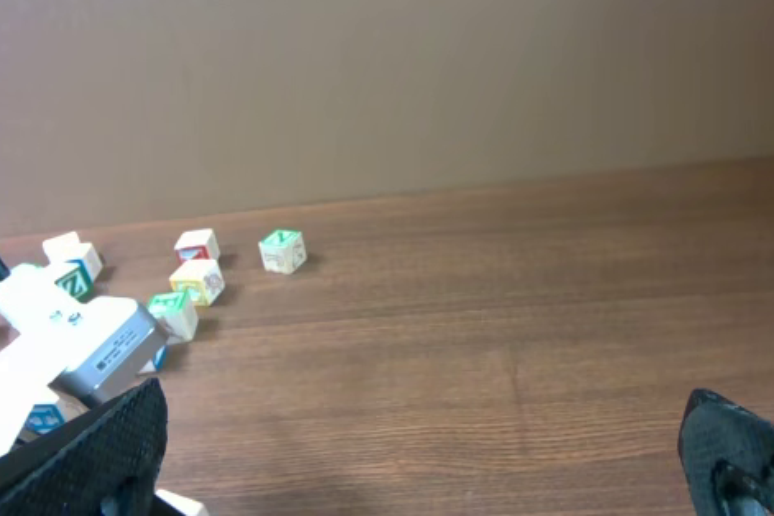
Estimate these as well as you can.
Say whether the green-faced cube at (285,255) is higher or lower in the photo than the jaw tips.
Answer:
Higher.
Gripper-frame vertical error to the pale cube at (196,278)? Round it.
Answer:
Down: 16 cm.
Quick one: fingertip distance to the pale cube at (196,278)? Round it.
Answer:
Roughly 40 cm.
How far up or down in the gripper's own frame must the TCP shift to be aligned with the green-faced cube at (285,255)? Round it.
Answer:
Down: 16 cm.
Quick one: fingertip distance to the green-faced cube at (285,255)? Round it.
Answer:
Roughly 41 cm.
